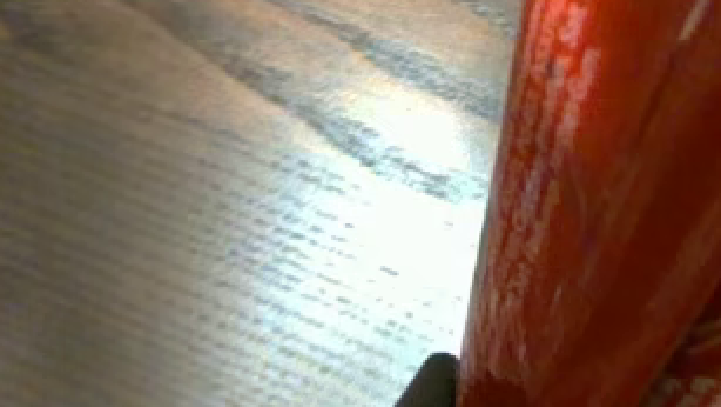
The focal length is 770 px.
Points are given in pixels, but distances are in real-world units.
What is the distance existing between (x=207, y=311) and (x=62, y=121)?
0.049m

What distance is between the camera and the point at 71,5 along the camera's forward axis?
0.157 meters

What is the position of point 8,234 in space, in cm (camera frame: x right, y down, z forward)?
(-7.5, 0.6, 18.1)

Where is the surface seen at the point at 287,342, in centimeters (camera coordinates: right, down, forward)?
(-1.4, 2.9, 17.0)

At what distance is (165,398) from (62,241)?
4.1cm

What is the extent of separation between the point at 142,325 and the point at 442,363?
104 millimetres

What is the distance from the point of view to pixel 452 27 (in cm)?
13.6

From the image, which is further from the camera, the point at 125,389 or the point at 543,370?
the point at 125,389

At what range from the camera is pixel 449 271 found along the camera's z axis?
0.503ft

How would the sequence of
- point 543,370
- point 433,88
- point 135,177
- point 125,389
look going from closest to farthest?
point 543,370, point 433,88, point 135,177, point 125,389

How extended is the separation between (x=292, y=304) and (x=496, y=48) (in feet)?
0.227

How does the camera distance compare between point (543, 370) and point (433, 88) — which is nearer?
point (543, 370)

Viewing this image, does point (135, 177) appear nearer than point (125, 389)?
Yes

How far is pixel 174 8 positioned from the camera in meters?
0.151

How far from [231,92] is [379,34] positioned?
3.2cm

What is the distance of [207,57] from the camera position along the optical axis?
153 millimetres

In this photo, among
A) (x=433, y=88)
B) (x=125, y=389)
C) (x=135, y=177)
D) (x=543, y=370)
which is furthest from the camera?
(x=125, y=389)

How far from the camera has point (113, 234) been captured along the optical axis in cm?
17.3

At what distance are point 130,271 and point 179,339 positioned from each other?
0.060 ft

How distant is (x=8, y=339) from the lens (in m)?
0.191

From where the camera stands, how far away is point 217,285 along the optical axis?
0.170 meters

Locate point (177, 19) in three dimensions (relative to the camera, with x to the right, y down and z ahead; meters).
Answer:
(-0.034, -0.035, 0.152)

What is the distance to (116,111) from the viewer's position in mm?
163
